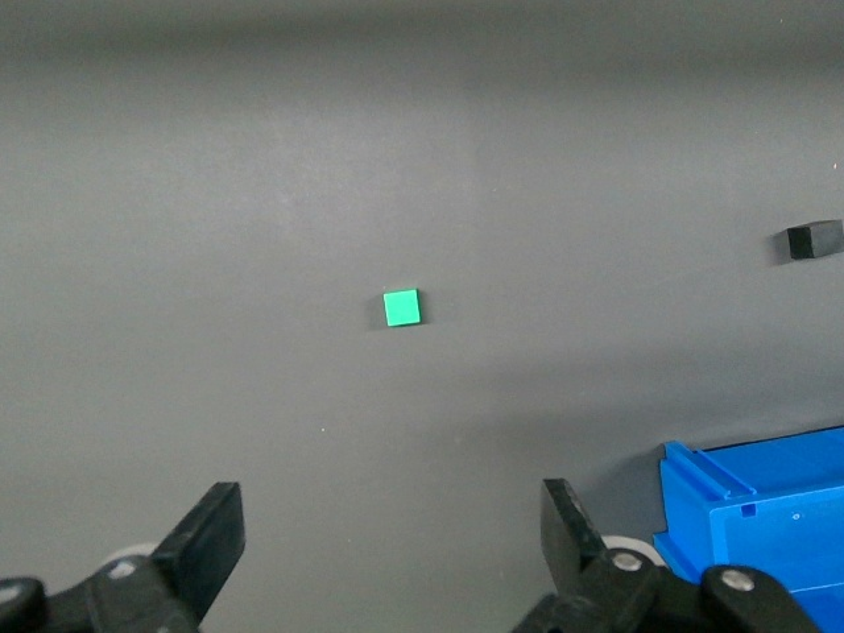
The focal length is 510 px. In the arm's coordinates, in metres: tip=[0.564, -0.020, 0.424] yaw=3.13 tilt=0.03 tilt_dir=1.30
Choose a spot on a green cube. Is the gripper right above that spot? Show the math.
Green cube: at (402, 302)
Spot straight below the gripper: (420, 334)
Offset right in the image: about -0.018 m
Offset up in the image: about 0.038 m
Image right, in the arm's axes = (cos(yaw), sin(yaw)) = (cos(3.13), sin(3.13)) = (-1.000, 0.012)
Image up, in the arm's axes = (-sin(yaw), cos(yaw)) = (-0.012, -1.000)
Move = offset right * image right + offset up * image up = -0.018 * (-1.000, 0.012) + 0.038 * (-0.012, -1.000) = (0.018, -0.038) m
Target = tip + move = (0.564, -0.020) + (0.018, -0.038) = (0.582, -0.058) m
Length of the move = sqrt(0.018^2 + (-0.038)^2) = 0.042 m
Lined up (within 0.02 m)? 0.042 >= 0.02, so no
